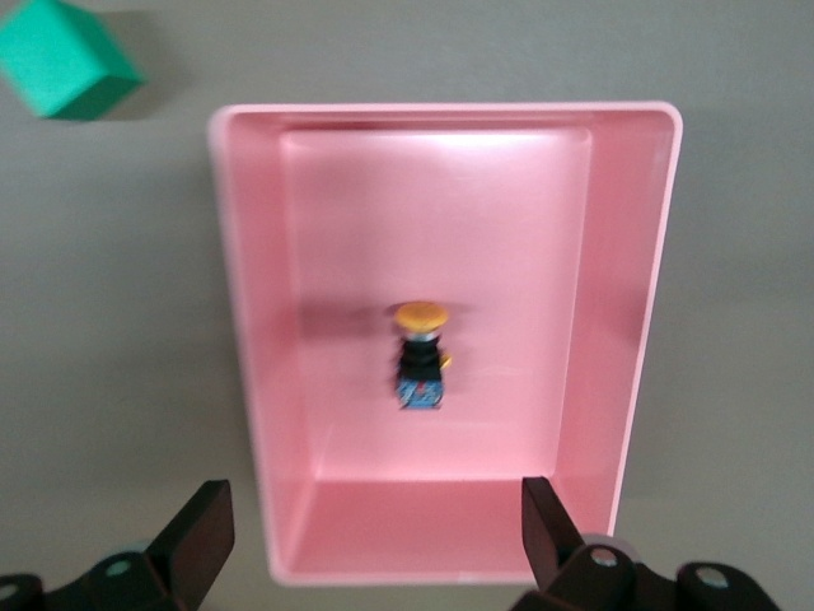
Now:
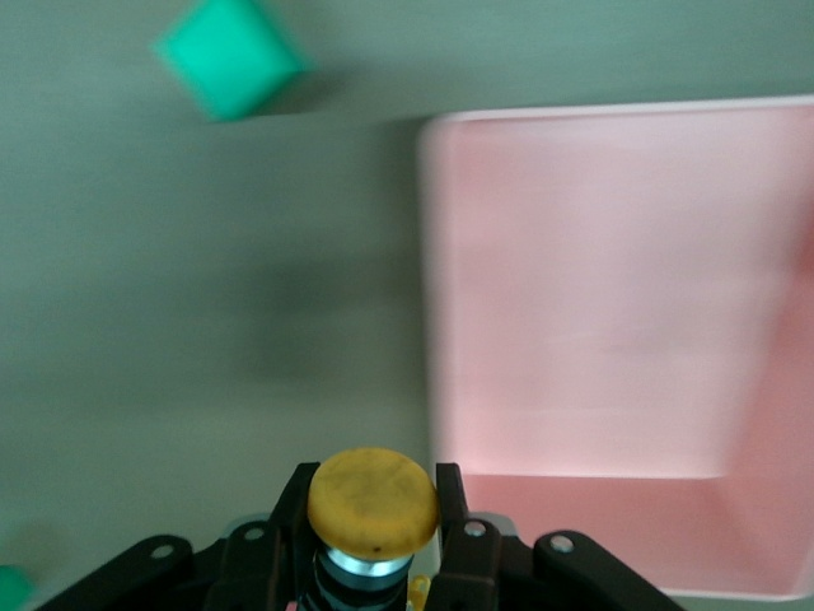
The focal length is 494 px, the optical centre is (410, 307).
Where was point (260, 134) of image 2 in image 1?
[97, 138]
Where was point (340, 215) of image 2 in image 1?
[176, 217]
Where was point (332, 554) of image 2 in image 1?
moved
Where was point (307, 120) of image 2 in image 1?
[142, 127]
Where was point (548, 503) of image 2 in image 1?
[386, 507]
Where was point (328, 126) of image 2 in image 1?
[162, 134]
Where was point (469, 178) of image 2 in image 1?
[292, 186]
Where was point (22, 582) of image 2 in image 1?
out of view
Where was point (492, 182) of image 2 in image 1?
[313, 190]
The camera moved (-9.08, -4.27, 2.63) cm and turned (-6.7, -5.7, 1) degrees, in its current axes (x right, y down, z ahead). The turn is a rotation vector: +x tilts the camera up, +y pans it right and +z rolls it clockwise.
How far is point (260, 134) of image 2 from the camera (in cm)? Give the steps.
In image 1: (97, 138)
Lens distortion: small
Corrected for the turn = (97, 138) rotated by (6.7, 5.7, -1) degrees = (146, 87)
Disparity in x = 146 − 260 = -114 px
Pixels from centre = 146 − 410 = -264 px
Depth = (focal length × move right − pixels from centre × move ahead) / disparity = (494 × (-9.08) − (-264) × 2.63) / (-114) = (-4485.52 − (-694.32)) / (-114) = -3791.2 / (-114) = 33.3 cm
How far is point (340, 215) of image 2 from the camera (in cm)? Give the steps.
In image 1: (176, 217)
Lens distortion: small
Corrected for the turn = (176, 217) rotated by (6.7, 5.7, -1) degrees = (226, 164)
Disparity in x = 226 − 340 = -114 px
Pixels from centre = 226 − 410 = -184 px
Depth = (focal length × move right − pixels from centre × move ahead) / disparity = (494 × (-9.08) − (-184) × 2.63) / (-114) = (-4485.52 − (-483.92)) / (-114) = -4001.6 / (-114) = 35.1 cm
